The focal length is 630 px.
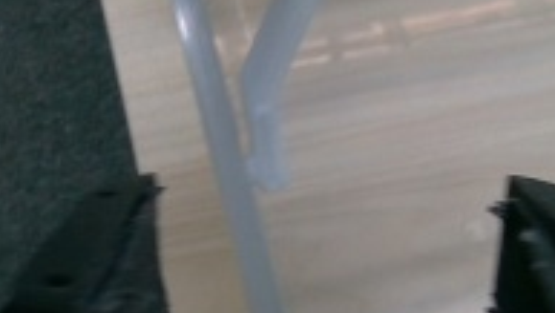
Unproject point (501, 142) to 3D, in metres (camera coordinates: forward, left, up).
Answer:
(0.212, -0.076, 0.005)

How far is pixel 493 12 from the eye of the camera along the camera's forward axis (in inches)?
8.80

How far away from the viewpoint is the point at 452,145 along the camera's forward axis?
0.691 feet

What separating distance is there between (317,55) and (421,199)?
6.0 centimetres

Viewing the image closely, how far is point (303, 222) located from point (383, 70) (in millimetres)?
60

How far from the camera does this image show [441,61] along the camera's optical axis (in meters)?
0.22

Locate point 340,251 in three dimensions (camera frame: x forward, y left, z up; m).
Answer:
(0.200, -0.020, -0.031)

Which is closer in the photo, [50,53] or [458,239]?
[458,239]

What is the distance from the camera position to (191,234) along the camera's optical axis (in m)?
0.20

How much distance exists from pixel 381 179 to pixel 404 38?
0.168ft

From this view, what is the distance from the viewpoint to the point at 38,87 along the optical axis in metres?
0.86

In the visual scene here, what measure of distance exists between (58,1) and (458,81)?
793 millimetres

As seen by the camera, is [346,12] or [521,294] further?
[346,12]

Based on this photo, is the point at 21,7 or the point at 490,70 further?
the point at 21,7

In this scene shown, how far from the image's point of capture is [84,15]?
88.8 centimetres

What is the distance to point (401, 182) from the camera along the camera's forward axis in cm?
20.6

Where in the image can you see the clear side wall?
(245, 245)

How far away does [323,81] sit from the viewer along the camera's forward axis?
21.3 centimetres
